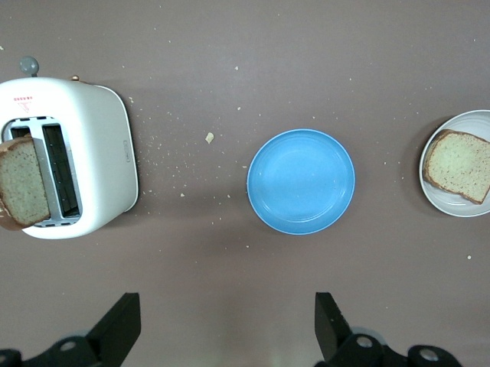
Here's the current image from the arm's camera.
Suppose the picture is shown in a mirror. Does the white toaster then appear on the right? Answer: yes
To open up the sideways distance to the white toaster, should the arm shift left or right as seen by the wrist camera? Answer: right
